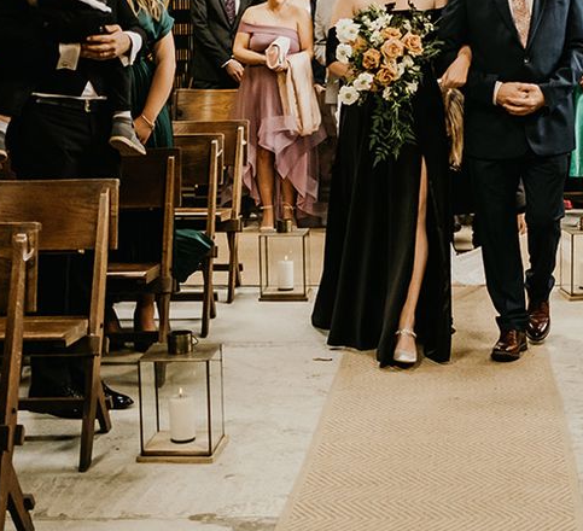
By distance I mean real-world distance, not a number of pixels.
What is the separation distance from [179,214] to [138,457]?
2.79m

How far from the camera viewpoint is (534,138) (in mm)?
5238

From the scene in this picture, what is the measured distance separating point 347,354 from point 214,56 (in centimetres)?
470

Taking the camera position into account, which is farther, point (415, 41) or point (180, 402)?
point (415, 41)

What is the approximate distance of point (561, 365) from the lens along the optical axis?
537cm

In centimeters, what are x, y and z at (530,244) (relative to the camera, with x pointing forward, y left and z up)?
(547, -101, 9)

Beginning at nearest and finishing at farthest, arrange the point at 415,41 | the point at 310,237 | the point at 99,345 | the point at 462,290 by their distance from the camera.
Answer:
the point at 99,345 → the point at 415,41 → the point at 462,290 → the point at 310,237

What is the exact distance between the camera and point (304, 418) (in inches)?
185

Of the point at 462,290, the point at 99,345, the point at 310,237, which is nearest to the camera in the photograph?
the point at 99,345

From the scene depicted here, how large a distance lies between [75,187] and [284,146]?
4918 millimetres

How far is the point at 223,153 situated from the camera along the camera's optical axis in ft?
23.5

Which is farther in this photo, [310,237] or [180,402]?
[310,237]

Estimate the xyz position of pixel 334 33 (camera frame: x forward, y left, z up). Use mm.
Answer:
(5594, -188, 1006)

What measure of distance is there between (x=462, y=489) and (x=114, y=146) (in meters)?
1.76

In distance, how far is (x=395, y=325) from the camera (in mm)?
5415

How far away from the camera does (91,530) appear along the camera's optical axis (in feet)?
11.9

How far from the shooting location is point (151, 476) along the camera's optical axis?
409 centimetres

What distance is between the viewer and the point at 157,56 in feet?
17.6

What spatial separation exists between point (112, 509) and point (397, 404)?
1.38m

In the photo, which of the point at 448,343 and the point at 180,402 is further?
the point at 448,343

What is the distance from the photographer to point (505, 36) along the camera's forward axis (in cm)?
523

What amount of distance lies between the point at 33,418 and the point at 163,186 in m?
1.17

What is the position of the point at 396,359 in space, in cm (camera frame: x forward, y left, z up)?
(535, -43, -38)
